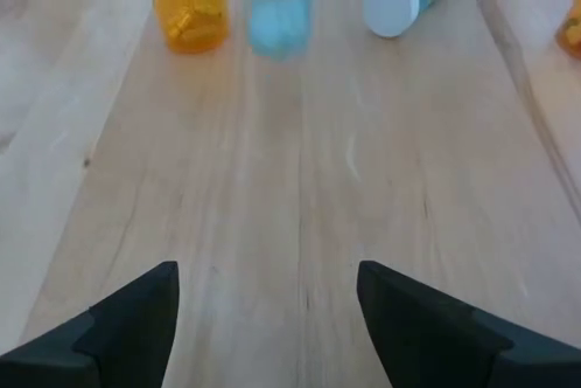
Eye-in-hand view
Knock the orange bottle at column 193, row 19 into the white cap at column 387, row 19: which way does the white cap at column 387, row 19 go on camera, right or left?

right

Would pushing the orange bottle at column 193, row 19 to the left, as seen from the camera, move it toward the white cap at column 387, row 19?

no

